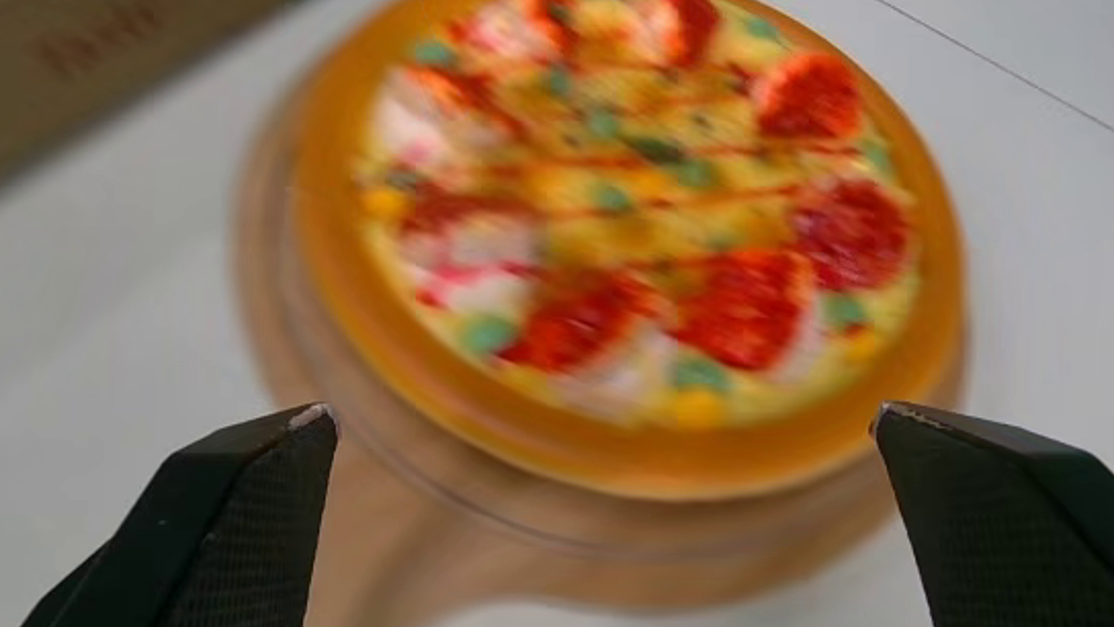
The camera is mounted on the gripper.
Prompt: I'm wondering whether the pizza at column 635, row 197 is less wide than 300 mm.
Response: yep

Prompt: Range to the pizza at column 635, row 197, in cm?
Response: about 19.4 cm

